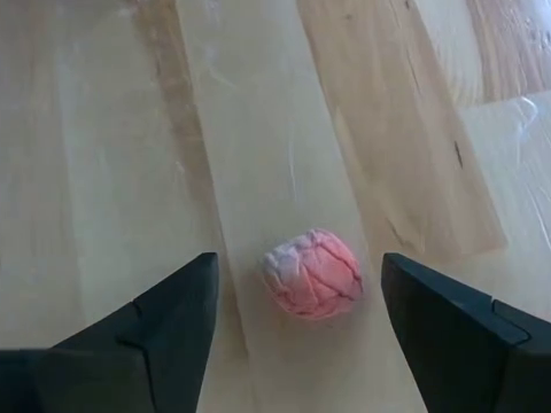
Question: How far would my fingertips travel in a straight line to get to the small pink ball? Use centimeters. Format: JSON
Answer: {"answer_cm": 0.8}

